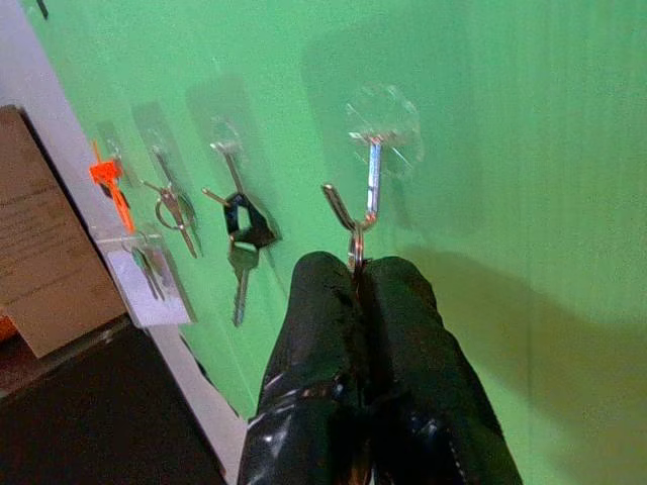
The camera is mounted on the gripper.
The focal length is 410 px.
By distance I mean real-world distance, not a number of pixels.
distance from the spot at pixel 447,228 to the spot at pixel 235,91: 94 mm
the spot at pixel 294,112 camera range: 129 mm
farther of the spot at pixel 175,136 and the spot at pixel 432,57: the spot at pixel 175,136
the hook near 374,182 or the spot at pixel 74,82 nearer camera: the hook near 374,182
camera depth of the spot at pixel 169,37: 169 mm
the spot at pixel 447,228 compared to the spot at pixel 235,91, nearer: the spot at pixel 447,228
real distance the spot at pixel 74,82 to the hook near 374,182: 304 mm
the spot at pixel 175,136 distance from the spot at pixel 169,37: 53 mm
